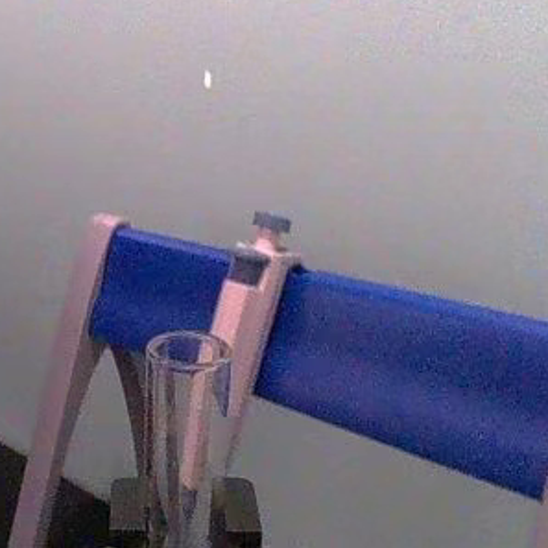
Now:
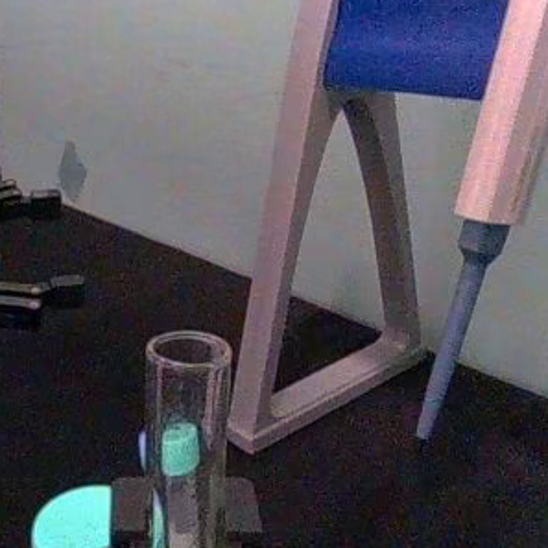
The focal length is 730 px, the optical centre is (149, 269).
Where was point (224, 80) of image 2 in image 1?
[21, 280]
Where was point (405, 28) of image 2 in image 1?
[151, 305]
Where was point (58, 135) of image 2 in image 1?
out of view
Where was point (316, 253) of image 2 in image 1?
[92, 446]
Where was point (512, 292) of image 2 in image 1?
hidden
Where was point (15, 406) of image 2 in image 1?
out of view
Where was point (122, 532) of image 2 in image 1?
on the gripper
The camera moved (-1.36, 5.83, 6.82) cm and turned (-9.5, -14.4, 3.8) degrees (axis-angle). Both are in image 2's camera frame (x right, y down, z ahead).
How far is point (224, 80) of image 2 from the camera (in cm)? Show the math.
Match in image 1: (21, 280)
Lens distortion: small
With the camera's turn undone = (21, 280) rotated by (9.5, 14.4, -3.8) degrees = (203, 161)
Parallax in y = 161 - 80 = 81 px
Pixels from centre = 161 - 269 = -108 px
Depth = (focal length × move down - pixels from centre × move ahead) / parallax = (730 × 5.83 - (-108) × 6.82) / 81 = (4255.9 - (-736.56)) / 81 = 4992.46 / 81 = 61.6 cm
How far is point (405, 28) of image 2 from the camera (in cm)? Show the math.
Match in image 1: (151, 305)
Lens distortion: small
With the camera's turn undone = (151, 305) rotated by (9.5, 14.4, -3.8) degrees = (338, 176)
Parallax in y = 176 - 28 = 148 px
Pixels from centre = 176 - 269 = -93 px
Depth = (focal length × move down - pixels from centre × move ahead) / parallax = (730 × 5.83 - (-93) × 6.82) / 148 = (4255.9 - (-634.26)) / 148 = 4890.16 / 148 = 33.0 cm
